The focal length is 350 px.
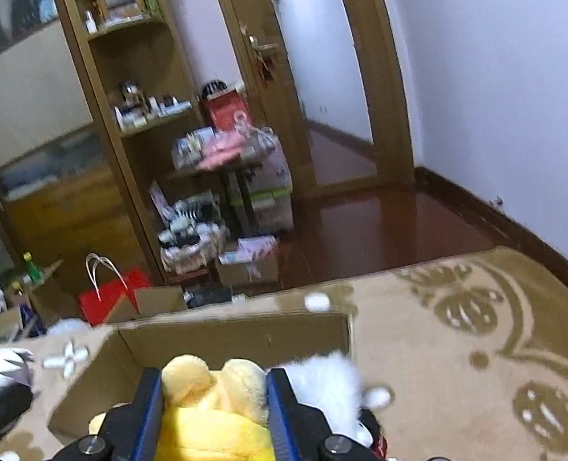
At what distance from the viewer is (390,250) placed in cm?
149.8

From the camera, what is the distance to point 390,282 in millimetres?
489

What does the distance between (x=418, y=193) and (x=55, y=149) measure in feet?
6.352

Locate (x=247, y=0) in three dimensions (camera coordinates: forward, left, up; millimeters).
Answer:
(1607, 124, 1256)

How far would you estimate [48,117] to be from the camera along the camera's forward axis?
113.1 cm

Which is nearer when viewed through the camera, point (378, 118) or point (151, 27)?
point (151, 27)

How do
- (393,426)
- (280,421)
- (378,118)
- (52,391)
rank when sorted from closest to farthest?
1. (280,421)
2. (393,426)
3. (52,391)
4. (378,118)

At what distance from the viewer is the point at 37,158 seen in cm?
127.2

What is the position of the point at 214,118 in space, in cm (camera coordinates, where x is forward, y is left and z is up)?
(166.9, 32.3, 56.1)

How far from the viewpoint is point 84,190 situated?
4.406 feet

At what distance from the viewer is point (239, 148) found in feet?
3.935

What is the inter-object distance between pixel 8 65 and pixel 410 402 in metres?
1.647

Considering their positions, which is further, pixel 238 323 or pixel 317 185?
pixel 317 185

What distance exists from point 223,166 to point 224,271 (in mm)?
399

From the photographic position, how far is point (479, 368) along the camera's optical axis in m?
0.312

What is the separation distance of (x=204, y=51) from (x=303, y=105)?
628 mm

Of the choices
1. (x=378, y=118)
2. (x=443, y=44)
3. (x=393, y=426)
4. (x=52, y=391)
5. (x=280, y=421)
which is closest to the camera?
(x=280, y=421)

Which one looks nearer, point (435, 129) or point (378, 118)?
point (435, 129)

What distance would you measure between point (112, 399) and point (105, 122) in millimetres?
1180

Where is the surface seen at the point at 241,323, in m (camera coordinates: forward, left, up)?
(0.307, 0.038, -0.083)

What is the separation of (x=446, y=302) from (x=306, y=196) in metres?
1.702

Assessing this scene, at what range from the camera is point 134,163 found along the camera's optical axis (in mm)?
1301

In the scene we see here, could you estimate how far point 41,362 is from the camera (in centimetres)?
45.3
